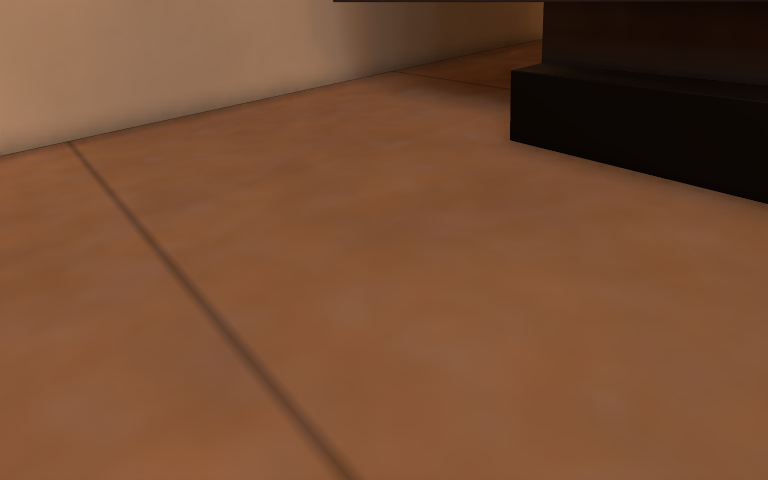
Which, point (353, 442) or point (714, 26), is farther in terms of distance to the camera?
point (714, 26)

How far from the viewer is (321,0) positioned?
99.8 centimetres

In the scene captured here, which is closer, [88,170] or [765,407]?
[765,407]

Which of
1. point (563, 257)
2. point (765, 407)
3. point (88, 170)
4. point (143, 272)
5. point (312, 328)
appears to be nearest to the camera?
point (765, 407)

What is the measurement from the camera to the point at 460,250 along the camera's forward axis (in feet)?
1.399

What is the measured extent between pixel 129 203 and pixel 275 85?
484 mm

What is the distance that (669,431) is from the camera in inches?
10.01

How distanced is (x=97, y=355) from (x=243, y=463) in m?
0.144

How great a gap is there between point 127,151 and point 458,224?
0.514 meters

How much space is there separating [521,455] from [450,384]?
2.19 inches

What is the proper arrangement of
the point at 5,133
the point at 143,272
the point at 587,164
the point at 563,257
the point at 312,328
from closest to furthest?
the point at 312,328
the point at 563,257
the point at 143,272
the point at 587,164
the point at 5,133

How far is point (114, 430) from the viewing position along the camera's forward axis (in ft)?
0.938

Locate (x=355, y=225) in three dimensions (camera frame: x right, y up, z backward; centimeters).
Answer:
(-2.4, 1.2, -48.4)

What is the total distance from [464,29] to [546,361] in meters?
1.036

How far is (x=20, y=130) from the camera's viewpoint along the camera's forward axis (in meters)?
0.802

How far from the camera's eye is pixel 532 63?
3.533 feet

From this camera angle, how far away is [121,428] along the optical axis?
287 mm

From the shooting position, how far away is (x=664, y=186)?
500mm

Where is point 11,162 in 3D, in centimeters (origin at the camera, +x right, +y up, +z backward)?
(-50.3, 10.5, -76.5)

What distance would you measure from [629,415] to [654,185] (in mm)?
300

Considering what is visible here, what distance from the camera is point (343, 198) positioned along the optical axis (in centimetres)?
54.2

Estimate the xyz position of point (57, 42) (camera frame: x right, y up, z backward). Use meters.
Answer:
(-0.457, 0.277, -0.794)

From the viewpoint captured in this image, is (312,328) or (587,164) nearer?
(312,328)
